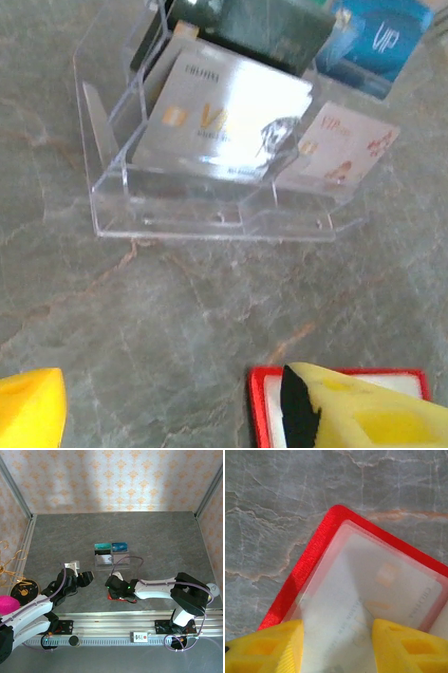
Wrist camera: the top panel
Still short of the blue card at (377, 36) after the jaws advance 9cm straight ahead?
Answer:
yes
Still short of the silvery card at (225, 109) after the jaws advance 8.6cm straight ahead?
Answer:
yes
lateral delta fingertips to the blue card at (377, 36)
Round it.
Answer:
right by 12cm
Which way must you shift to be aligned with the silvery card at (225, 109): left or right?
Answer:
right
